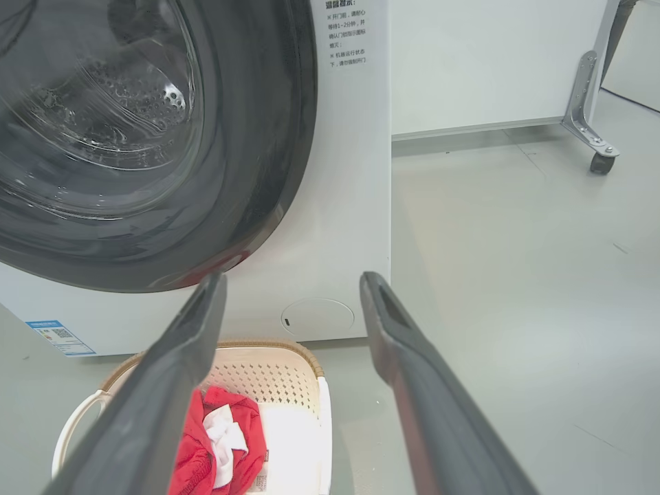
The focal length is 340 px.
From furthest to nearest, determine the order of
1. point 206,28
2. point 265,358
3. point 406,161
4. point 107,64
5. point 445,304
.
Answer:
point 406,161 → point 445,304 → point 265,358 → point 107,64 → point 206,28

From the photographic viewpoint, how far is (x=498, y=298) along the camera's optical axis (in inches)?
24.25

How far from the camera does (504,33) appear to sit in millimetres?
816

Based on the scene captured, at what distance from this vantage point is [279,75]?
0.280 metres

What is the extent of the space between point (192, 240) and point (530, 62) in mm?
902

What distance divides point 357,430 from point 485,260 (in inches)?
16.67

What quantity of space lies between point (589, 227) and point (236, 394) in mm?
759

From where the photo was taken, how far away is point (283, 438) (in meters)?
0.456

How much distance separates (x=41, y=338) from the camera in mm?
695

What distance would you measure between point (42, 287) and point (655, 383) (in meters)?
0.878

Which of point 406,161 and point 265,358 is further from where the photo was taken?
point 406,161

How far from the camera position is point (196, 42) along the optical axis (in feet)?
0.908

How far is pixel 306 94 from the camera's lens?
0.292 meters

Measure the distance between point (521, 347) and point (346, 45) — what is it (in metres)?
0.497

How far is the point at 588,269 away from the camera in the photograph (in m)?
0.640

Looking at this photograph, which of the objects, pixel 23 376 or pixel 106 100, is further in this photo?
pixel 23 376

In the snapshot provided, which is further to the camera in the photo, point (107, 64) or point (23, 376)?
point (23, 376)

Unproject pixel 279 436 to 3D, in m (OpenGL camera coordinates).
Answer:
(-0.071, -0.269, -0.458)

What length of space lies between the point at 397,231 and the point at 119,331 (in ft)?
1.965

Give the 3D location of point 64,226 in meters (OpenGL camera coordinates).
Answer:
(-0.314, 0.026, -0.378)

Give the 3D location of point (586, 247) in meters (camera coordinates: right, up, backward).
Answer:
(0.498, -0.002, -0.684)

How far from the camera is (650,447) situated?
15.99 inches

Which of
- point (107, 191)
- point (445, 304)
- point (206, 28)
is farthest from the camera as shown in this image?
point (445, 304)
